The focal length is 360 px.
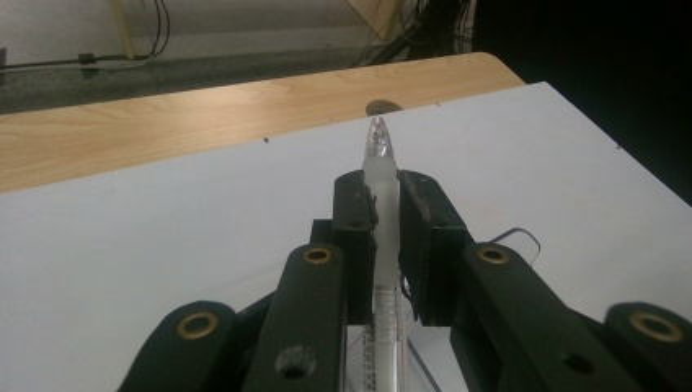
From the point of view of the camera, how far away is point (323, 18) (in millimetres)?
1806

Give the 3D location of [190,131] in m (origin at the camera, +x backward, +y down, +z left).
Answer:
(-0.325, -0.060, 0.143)

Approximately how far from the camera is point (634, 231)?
1.125 feet

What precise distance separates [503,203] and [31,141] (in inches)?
15.95

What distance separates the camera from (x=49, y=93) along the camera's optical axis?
45.53 inches

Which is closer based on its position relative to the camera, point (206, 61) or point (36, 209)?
point (36, 209)

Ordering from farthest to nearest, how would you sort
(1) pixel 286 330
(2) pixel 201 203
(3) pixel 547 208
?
(3) pixel 547 208 → (2) pixel 201 203 → (1) pixel 286 330

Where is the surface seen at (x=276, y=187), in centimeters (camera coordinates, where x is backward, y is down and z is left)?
(-28.4, -0.7, 5.5)

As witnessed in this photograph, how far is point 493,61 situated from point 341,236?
0.54 metres

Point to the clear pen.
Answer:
[379, 173]

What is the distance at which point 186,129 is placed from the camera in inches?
12.78

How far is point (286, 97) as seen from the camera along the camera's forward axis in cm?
38.0

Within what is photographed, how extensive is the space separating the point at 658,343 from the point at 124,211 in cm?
27.6

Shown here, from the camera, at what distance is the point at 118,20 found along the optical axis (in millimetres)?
1280

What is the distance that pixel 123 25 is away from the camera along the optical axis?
1297mm

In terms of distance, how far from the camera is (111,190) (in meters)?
0.25

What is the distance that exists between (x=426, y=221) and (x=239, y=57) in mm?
1580

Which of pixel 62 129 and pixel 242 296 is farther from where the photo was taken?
pixel 62 129
